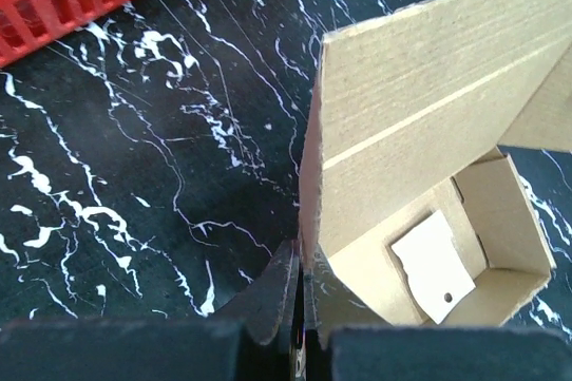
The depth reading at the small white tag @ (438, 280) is 29.4 cm.
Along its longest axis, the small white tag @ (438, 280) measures 6.7 cm.
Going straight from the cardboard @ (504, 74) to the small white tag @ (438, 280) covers 16.3 cm.
